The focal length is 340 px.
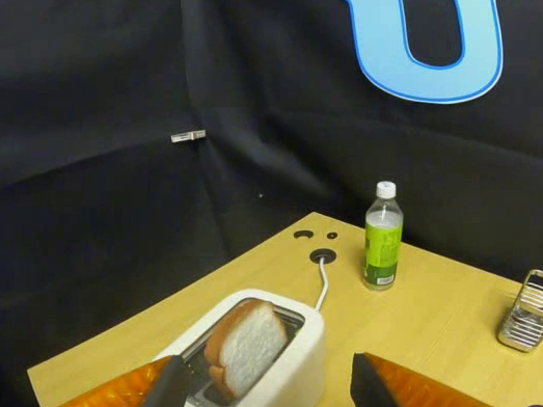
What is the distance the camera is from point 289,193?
3.093ft

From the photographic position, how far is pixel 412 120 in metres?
0.608

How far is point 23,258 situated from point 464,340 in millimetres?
947

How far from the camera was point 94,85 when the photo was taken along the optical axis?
724mm

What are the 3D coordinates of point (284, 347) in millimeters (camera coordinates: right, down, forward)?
(12, 151, 287)

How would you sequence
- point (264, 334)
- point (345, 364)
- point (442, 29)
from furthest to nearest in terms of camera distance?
point (442, 29) > point (345, 364) > point (264, 334)

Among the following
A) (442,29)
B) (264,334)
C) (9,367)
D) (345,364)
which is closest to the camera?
(264,334)

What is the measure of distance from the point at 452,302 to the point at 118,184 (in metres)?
0.824

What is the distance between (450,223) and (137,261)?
32.11 inches

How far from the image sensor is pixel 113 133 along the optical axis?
793 mm

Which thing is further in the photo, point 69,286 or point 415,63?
point 69,286

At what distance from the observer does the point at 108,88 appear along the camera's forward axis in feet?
2.469

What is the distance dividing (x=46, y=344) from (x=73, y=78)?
814mm

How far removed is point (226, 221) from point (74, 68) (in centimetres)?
70.3

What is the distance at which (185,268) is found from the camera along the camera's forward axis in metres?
1.033

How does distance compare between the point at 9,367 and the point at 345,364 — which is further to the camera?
the point at 9,367

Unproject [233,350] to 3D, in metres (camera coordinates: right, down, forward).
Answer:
(-0.032, 0.137, 0.254)

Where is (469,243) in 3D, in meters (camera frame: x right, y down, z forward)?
(0.412, 0.088, 0.619)

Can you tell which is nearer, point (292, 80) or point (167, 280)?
point (292, 80)

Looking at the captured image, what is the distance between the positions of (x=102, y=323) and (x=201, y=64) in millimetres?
901

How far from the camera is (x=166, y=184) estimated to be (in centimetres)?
93.7

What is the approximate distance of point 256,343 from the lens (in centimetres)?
27.1

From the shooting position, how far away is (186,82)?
36.04 inches
